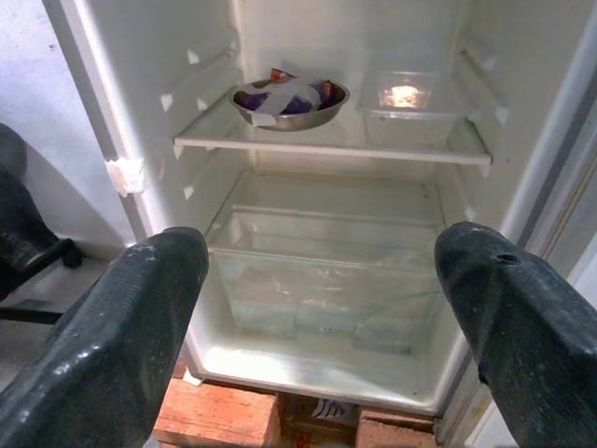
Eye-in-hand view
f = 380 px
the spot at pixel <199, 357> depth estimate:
66.1cm.
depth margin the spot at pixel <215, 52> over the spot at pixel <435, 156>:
13.9cm.
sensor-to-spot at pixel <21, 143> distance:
99.1cm.
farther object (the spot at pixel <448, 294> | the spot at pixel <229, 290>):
The spot at pixel <229, 290>.
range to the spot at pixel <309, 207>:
70.6cm.
